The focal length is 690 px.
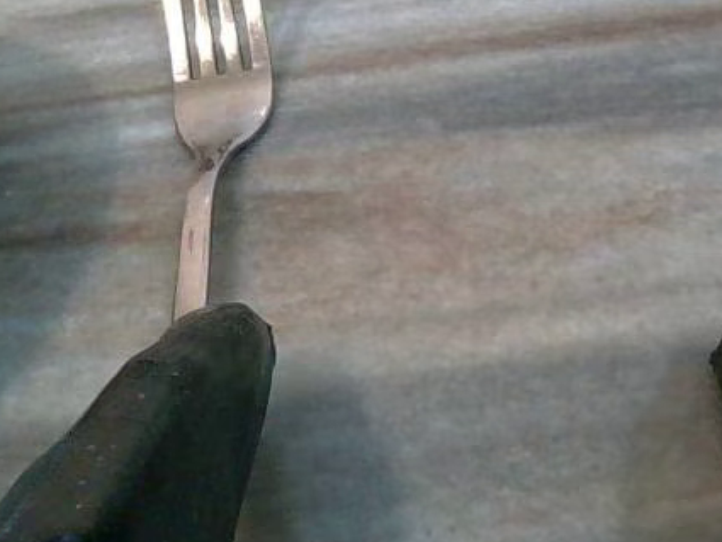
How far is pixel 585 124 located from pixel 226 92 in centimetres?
7.4

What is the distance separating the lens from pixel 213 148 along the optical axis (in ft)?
0.46

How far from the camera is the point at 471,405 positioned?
0.321ft

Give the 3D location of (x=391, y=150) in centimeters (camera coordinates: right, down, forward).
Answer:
(0.6, -2.3, 13.1)

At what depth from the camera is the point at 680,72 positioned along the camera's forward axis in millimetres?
130

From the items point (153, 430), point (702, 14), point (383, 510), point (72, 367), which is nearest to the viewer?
point (153, 430)

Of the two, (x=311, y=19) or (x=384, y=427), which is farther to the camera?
(x=311, y=19)

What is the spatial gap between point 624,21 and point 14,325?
0.13 meters

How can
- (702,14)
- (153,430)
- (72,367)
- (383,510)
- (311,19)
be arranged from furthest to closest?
(311,19) > (702,14) > (72,367) > (383,510) > (153,430)

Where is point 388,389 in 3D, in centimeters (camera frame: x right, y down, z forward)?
(0.4, 1.8, 10.2)

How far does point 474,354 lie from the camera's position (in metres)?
0.10

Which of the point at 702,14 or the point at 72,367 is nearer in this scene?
the point at 72,367

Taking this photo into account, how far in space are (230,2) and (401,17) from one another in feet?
0.13

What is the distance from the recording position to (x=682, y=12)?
0.459ft

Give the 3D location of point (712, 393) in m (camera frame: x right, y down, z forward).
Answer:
(0.049, 0.017, 0.092)

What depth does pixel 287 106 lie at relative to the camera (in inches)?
5.69

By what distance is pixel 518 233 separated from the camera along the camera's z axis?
11.4cm

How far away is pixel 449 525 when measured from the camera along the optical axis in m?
0.09

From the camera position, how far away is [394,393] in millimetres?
101

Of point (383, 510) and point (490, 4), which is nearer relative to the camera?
point (383, 510)

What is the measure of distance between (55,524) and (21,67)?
144 mm

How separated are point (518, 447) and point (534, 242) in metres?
0.04

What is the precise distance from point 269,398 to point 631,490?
0.05 m
